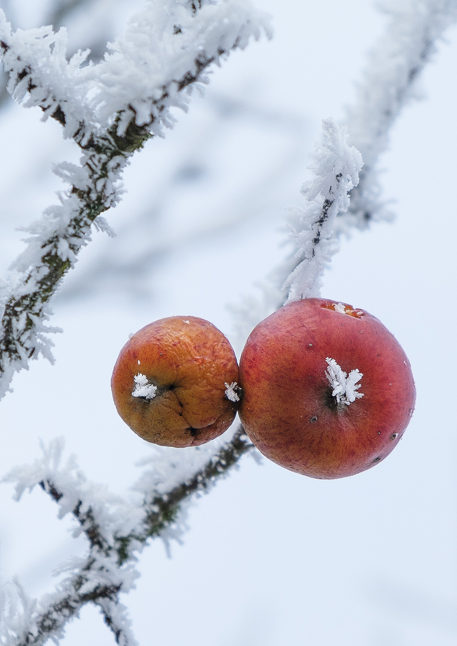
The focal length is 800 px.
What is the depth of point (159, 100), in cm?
24.5
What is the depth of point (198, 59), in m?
0.241
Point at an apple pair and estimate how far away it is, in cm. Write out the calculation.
Position in the image: (274, 389)
Endpoints: (113, 376), (414, 394)
Span in the image = sqrt((414 - 113)^2 + (394 - 376)^2) = 302 px
Real span: about 10.6 cm
Depth = focal length * real span / span in the image = 800 * 10.6 / 302 = 28.1 cm
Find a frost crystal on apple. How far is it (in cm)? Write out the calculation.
Position in the image: (343, 382)
Endpoints: (326, 357), (355, 400)
Span in the image = sqrt((355 - 326)^2 + (400 - 357)^2) = 52 px
Real span: about 1.8 cm
Depth = focal length * real span / span in the image = 800 * 1.8 / 52 = 27.7 cm
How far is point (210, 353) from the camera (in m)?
0.286
